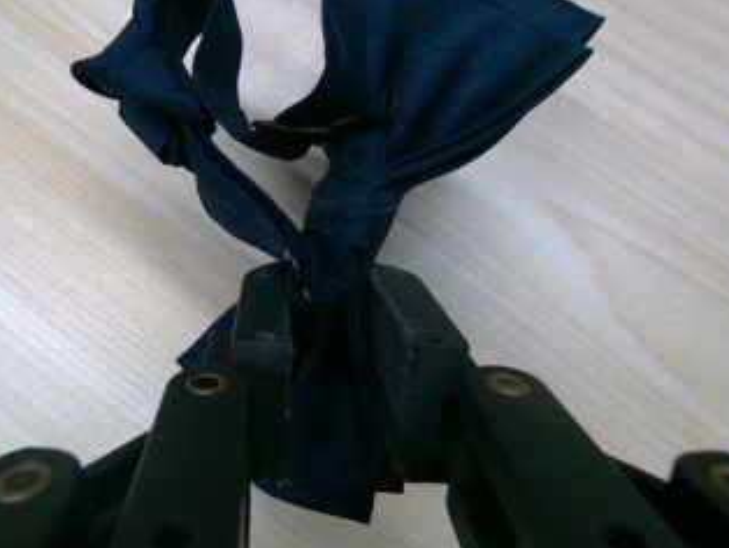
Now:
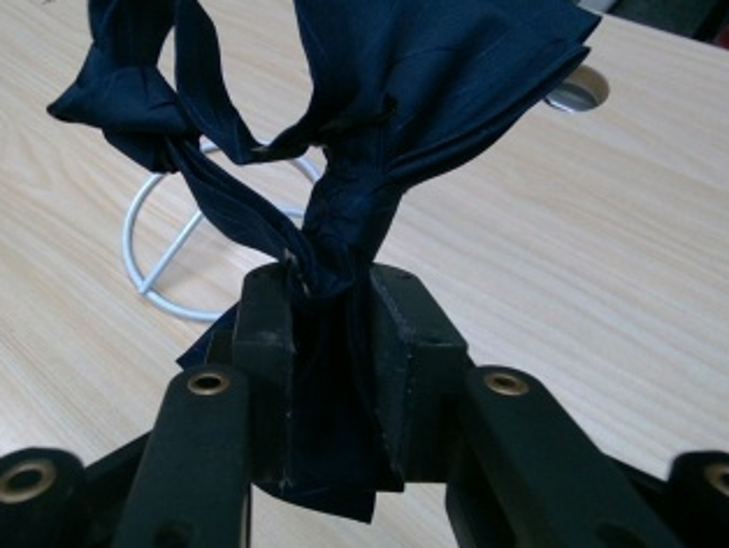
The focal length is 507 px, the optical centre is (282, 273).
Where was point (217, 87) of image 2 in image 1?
moved
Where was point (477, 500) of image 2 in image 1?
on the gripper
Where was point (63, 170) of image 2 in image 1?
out of view
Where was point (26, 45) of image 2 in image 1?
out of view
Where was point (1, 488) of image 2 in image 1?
on the gripper
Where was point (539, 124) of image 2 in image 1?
out of view
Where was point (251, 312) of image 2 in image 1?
on the gripper
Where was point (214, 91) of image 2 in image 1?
moved
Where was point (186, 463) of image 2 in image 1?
on the gripper
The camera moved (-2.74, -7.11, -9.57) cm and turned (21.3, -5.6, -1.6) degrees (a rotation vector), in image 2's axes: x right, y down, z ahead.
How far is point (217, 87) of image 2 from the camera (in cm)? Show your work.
Same point in image 1: it moved, so can't triangulate
Estimated depth ~ 10.3 cm
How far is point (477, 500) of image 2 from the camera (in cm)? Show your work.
Same point in image 1: it moves with the camera, so can't triangulate
Estimated depth ~ 6.8 cm
